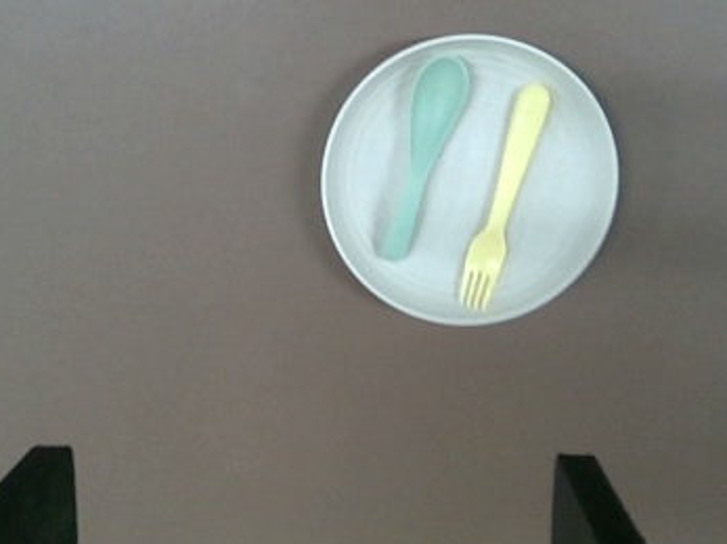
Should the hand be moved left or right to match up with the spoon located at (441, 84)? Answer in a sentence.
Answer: The answer is right.
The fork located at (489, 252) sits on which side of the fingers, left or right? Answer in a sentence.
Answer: The answer is right.
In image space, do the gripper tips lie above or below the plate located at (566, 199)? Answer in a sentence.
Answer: In the picture, the gripper tips are below the plate located at (566, 199).
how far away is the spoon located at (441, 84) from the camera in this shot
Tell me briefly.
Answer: Somewhere near 0.542 m.
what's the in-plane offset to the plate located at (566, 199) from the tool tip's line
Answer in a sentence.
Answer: That's 0.149 m right and 0.022 m up.
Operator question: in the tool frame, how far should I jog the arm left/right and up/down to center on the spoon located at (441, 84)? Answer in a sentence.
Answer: It's 0.059 m right and 0.101 m up in the gripper's frame.
